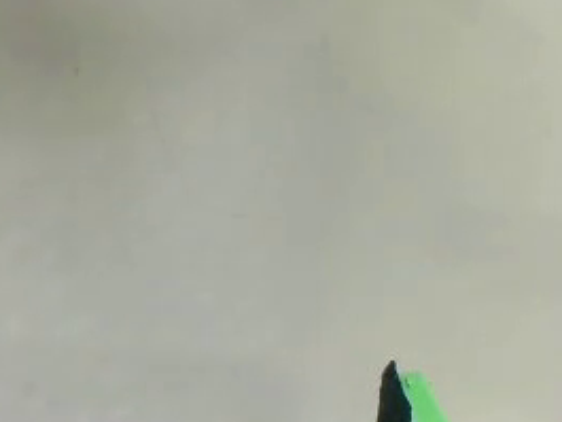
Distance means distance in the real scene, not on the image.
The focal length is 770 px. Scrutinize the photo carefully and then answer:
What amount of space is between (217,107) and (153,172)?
0.04 meters

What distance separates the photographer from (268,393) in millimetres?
309

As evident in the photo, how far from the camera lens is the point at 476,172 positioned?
32.8 cm

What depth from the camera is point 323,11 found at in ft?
1.00

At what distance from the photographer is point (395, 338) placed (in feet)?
1.06

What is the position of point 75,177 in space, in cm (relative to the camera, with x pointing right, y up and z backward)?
(-7.7, 1.3, -28.3)

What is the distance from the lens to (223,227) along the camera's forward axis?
0.984 ft

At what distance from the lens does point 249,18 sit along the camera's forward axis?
297 mm

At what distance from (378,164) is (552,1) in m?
0.12

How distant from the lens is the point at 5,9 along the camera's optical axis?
272 mm

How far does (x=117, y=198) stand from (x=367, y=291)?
110mm

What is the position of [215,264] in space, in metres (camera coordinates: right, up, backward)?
(-0.026, -0.021, -0.300)

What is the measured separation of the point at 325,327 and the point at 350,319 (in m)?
0.01

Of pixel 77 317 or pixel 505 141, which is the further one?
pixel 505 141

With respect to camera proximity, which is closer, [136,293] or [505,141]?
[136,293]

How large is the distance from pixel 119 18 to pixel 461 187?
0.520 feet

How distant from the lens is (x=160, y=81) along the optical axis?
0.950ft

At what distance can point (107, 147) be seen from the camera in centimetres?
28.6

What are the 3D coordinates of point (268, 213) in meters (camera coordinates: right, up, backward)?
(-0.005, -0.001, -0.304)
